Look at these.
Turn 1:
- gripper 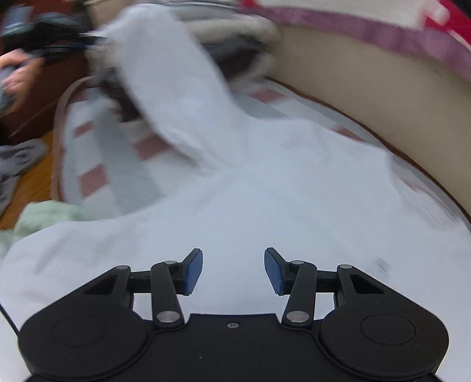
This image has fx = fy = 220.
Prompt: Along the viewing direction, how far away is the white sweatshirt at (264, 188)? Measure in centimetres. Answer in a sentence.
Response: It's 28.7cm away.

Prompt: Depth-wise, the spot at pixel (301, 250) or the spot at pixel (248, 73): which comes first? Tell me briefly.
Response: The spot at pixel (301, 250), I think.

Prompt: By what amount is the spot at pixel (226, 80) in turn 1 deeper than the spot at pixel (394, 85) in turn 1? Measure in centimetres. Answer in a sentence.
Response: Depth difference is 20.6cm.

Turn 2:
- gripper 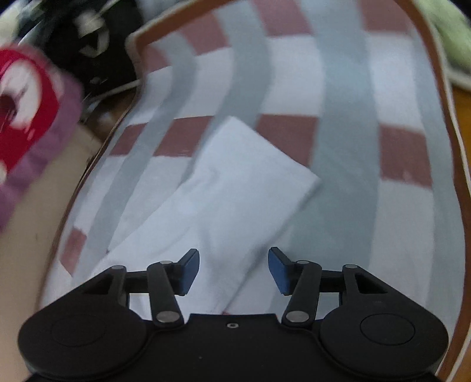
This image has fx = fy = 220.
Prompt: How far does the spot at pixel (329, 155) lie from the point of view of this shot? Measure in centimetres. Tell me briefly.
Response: Depth: 17.8cm.

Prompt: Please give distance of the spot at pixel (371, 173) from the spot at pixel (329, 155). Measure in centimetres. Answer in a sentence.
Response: I'd say 4.2cm.

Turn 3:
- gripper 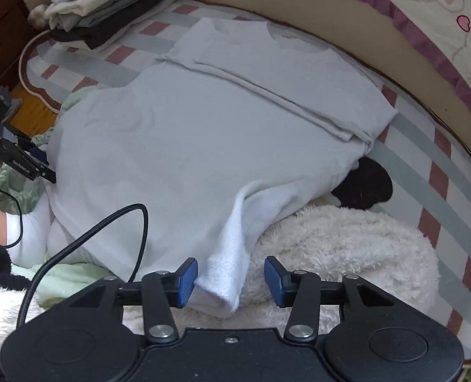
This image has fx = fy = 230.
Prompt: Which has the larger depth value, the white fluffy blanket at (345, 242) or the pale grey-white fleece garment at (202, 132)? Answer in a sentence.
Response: The pale grey-white fleece garment is further away.

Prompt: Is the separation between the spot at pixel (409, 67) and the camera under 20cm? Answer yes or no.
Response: no

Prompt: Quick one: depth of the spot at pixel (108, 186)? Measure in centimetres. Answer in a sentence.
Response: Its depth is about 28.4cm.

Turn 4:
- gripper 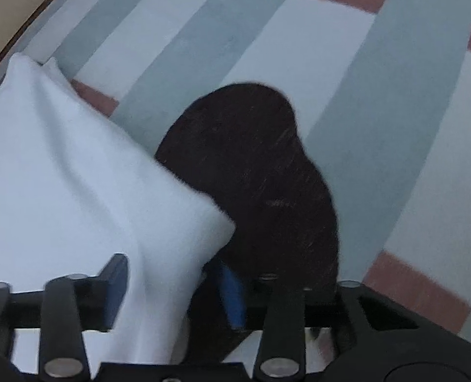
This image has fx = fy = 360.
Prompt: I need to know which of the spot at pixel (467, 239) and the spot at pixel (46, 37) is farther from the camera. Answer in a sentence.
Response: The spot at pixel (46, 37), it's more distant.

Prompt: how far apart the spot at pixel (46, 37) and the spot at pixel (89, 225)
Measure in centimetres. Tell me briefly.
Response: Around 26.5cm.

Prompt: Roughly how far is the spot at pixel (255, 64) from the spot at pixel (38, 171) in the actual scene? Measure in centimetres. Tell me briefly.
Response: ~15.0cm

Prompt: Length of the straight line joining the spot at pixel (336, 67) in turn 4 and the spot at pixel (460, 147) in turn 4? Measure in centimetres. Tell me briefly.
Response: Straight line: 8.6cm.

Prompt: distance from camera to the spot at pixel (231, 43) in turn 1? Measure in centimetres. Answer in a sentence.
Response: Its depth is about 38.0cm.

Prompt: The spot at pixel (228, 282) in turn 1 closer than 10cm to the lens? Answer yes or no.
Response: no

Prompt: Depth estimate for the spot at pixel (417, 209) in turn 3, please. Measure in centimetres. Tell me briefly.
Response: Maybe 34.5cm.

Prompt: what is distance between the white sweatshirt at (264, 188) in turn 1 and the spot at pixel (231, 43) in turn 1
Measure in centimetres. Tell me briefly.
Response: roughly 34.6cm

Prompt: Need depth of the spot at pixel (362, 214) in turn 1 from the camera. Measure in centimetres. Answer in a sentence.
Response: That's 24.9cm.

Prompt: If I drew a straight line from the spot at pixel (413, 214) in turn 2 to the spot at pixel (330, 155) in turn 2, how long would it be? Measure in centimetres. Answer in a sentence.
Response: It comes to 9.1cm.

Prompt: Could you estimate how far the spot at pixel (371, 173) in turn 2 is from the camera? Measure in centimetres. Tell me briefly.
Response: Depth: 15.6cm.

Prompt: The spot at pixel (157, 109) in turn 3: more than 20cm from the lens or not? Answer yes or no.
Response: yes

